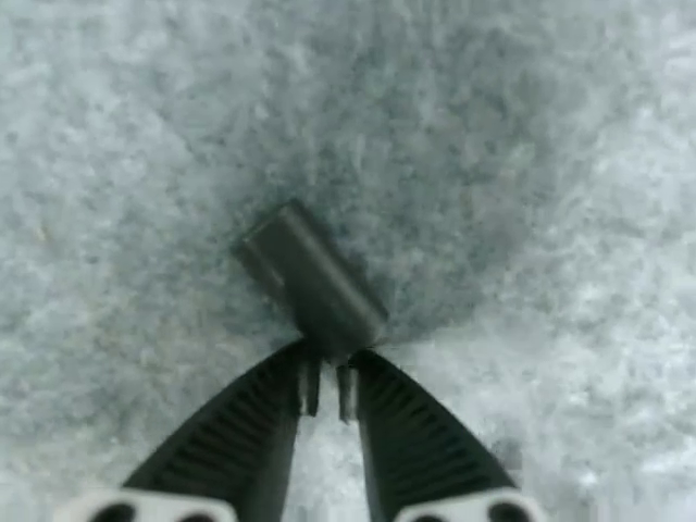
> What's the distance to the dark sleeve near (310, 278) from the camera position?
About 10.6 centimetres from the camera.
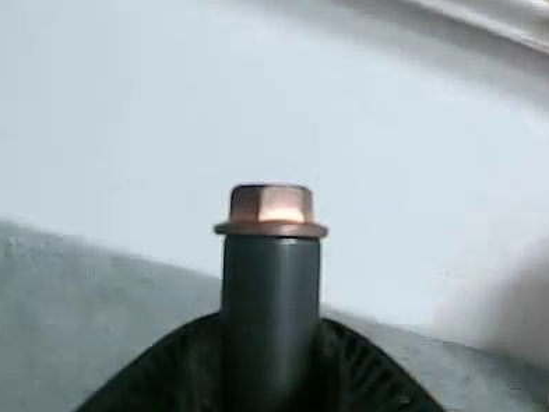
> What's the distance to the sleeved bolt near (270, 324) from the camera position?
About 11.3 centimetres from the camera.
